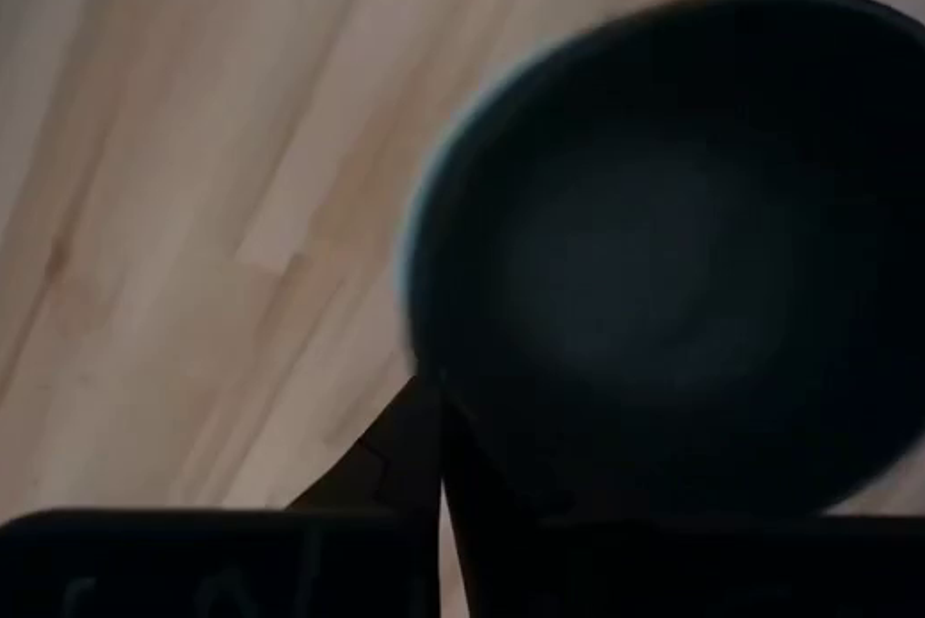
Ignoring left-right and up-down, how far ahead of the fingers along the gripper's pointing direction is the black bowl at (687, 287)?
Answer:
0.072 metres.
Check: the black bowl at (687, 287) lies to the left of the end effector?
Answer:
No.
